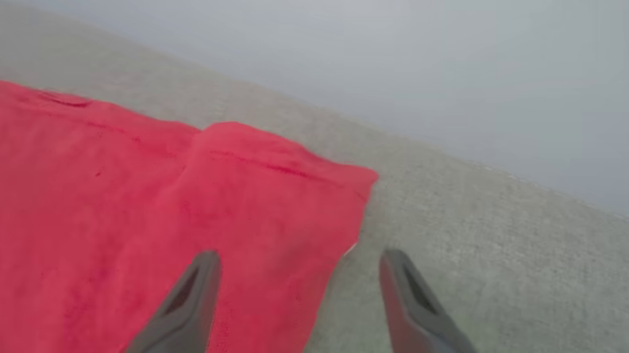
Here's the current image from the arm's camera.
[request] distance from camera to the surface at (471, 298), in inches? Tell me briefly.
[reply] Measured from the camera, the surface at (471, 298) is 8 in away.
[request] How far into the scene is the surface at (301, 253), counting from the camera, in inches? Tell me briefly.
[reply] Seen from the camera, the surface at (301, 253) lies at a depth of 8 in.
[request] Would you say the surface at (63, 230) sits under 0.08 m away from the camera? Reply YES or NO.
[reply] NO.
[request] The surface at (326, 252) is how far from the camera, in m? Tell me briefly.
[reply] The camera is separated from the surface at (326, 252) by 0.21 m.
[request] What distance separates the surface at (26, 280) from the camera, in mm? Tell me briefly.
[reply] The surface at (26, 280) lies at roughly 189 mm from the camera.
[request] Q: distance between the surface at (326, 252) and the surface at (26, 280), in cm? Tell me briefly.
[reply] The estimated distance from the surface at (26, 280) to the surface at (326, 252) is 15 cm.
